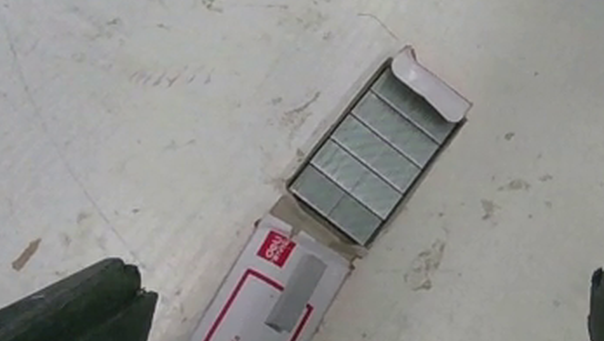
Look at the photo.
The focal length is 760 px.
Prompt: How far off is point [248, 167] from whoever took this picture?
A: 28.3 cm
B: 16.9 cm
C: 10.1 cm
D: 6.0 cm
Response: A

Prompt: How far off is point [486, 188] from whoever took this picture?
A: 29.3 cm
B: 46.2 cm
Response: A

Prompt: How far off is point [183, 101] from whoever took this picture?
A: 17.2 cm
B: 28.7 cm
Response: B

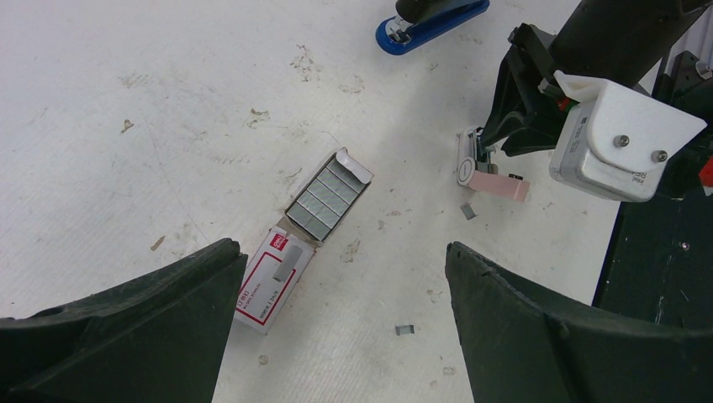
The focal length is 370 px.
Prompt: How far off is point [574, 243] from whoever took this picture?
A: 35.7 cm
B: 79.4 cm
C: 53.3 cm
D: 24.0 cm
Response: A

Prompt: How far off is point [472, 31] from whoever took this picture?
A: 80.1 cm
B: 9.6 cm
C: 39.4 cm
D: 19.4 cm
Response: C

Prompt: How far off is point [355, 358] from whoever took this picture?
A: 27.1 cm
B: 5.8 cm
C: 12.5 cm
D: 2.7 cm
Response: A

